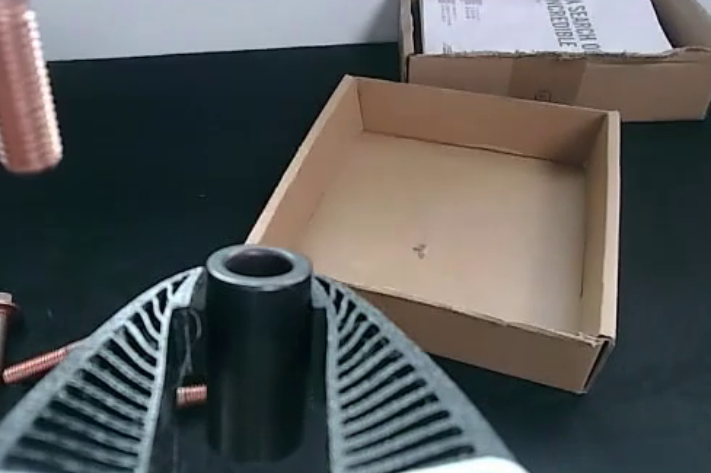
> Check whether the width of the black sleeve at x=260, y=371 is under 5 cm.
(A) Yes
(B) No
A
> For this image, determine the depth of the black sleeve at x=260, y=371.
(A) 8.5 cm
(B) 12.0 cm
B
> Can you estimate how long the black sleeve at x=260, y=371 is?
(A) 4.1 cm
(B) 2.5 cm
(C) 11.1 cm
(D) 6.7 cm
A
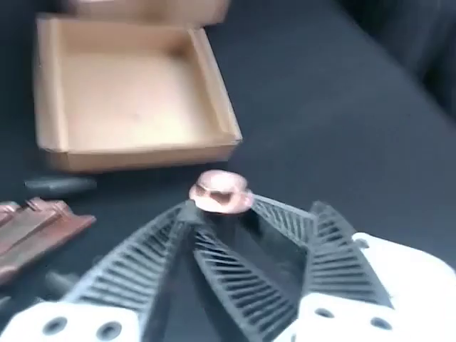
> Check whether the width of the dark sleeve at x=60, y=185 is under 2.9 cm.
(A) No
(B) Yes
B
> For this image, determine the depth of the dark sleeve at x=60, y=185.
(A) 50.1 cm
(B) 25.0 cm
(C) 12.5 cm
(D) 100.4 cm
B
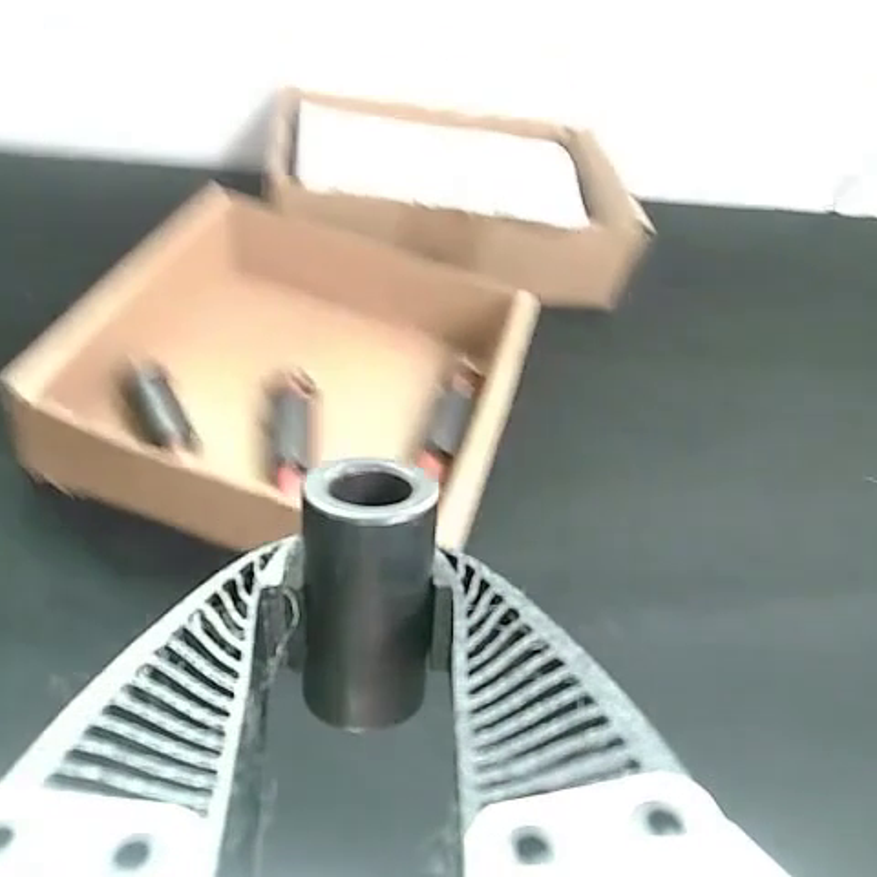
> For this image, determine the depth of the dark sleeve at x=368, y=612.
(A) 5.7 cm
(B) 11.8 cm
B
